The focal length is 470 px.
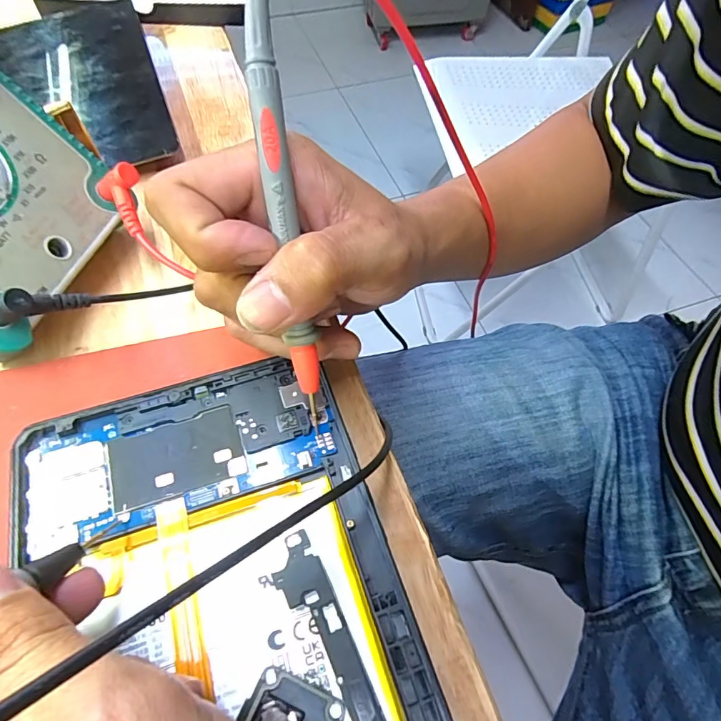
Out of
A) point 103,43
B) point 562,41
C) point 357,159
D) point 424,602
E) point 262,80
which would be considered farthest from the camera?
point 357,159

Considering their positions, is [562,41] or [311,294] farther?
[562,41]

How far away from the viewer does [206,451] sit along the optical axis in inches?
7.25

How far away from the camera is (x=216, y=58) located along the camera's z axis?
368mm

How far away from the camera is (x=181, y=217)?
0.145 meters

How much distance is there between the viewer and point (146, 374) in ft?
0.688

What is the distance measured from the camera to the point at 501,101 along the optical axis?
0.869 m

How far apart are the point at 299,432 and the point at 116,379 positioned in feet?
0.288

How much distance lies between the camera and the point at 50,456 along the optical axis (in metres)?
0.182

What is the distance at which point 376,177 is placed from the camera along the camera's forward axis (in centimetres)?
149.8

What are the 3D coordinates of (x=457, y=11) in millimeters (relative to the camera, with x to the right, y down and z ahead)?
(370, -1331, 1817)

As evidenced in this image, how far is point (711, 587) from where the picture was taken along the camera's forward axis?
0.299 metres

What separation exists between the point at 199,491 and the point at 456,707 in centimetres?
11.4

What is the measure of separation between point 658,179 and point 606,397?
0.457 ft

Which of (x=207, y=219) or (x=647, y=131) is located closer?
(x=207, y=219)

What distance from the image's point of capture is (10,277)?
19.5cm

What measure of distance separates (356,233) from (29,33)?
37.5 centimetres

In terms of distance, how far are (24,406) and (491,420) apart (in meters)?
0.244

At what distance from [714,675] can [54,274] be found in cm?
43.6

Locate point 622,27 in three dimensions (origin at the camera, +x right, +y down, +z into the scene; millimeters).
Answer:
(1064, -1356, 1943)

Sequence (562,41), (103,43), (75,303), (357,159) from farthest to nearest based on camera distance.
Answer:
(357,159), (562,41), (103,43), (75,303)

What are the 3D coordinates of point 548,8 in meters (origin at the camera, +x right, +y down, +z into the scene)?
(0.749, -1.403, 1.903)

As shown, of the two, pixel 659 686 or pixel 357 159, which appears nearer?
pixel 659 686
